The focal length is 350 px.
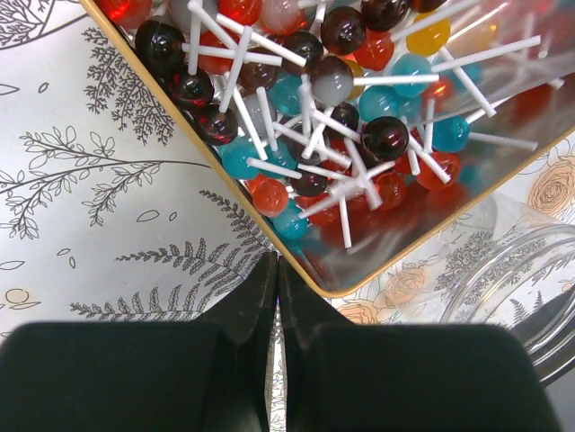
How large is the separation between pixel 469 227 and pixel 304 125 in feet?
0.44

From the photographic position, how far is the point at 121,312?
15.2 cm

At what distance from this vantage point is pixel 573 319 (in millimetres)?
287

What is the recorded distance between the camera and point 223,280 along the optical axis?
0.528 feet

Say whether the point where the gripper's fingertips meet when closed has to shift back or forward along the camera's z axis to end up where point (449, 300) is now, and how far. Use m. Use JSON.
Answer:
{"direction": "forward", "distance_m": 0.073}

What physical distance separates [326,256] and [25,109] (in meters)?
0.11

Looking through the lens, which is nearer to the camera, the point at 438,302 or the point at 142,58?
the point at 142,58

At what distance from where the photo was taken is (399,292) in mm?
203

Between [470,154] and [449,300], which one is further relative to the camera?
[449,300]

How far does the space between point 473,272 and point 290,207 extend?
15.0 cm

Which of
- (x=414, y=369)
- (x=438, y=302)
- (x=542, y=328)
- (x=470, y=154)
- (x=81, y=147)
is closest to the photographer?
(x=414, y=369)

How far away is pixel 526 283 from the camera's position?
242 mm

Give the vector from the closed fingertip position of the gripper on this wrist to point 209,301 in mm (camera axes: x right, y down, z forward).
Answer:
(-32, 20, 15)

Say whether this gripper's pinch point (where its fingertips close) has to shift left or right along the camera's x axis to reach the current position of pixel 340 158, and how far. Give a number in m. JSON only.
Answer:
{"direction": "right", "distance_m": 0.022}

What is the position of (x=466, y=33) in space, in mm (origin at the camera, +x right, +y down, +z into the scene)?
(62, -62, 117)

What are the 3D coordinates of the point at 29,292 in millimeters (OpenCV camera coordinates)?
(-97, 28, 135)

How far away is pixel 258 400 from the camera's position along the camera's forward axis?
0.06 meters

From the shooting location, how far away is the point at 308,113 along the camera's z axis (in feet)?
0.38

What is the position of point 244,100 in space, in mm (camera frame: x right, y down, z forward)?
(-11, -38, 112)

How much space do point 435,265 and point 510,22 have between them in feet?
0.41

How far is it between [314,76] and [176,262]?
92 mm

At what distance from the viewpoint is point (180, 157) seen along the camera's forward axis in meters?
0.13

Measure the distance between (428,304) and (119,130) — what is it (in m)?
0.19

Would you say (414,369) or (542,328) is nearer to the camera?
(414,369)

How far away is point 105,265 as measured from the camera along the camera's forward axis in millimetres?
140

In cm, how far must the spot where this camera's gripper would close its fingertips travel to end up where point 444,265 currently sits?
11.3

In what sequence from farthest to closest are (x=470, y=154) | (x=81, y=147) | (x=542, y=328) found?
1. (x=542, y=328)
2. (x=470, y=154)
3. (x=81, y=147)
